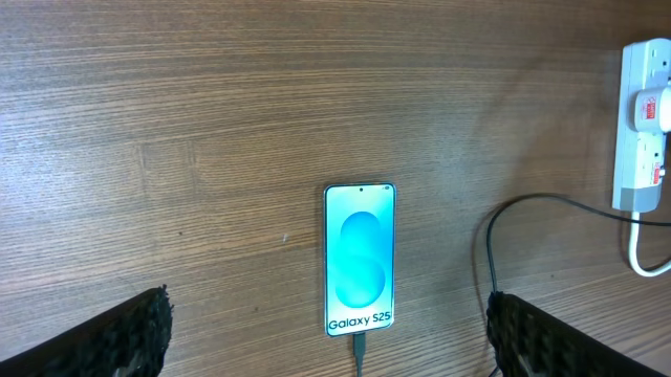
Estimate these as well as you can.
[request] Is the surface at (512, 98) farther from the camera than the surface at (29, 211)? (Y/N)
[reply] Y.
[request] Find the distance between the surface at (88, 264) and the camera.
[reply] 25.7cm.
[request] Find the distance between the surface at (524, 167) and the surface at (29, 211).
[reply] 45.7cm.
